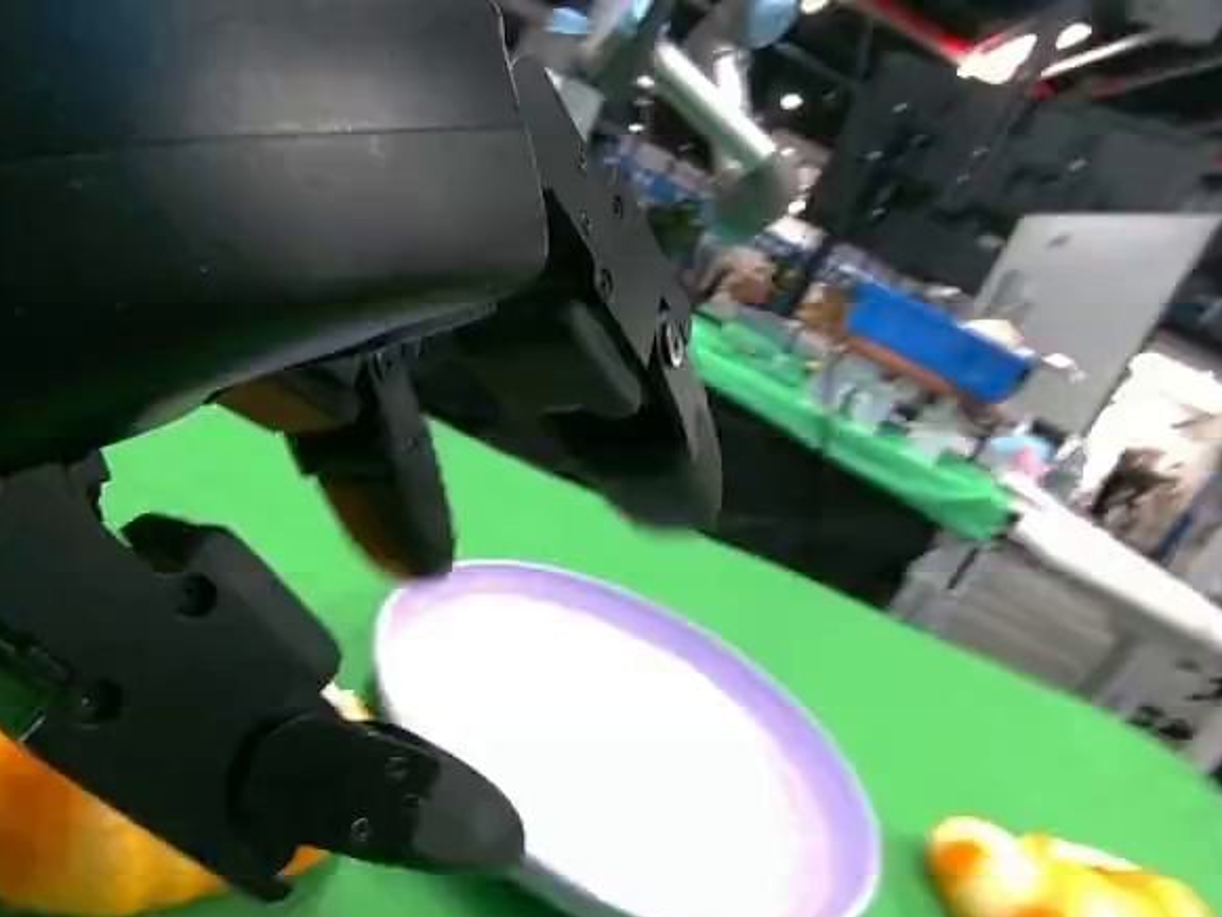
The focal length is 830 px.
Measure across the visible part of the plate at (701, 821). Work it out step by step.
Physical size ≈ 18.1 cm
Edge pixels: (379, 618), (863, 908)
Apparent size = √((863 - 379)² + (908 - 618)²) = 564 px
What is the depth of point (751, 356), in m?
1.175
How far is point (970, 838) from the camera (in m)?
0.336
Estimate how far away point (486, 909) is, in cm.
22.5
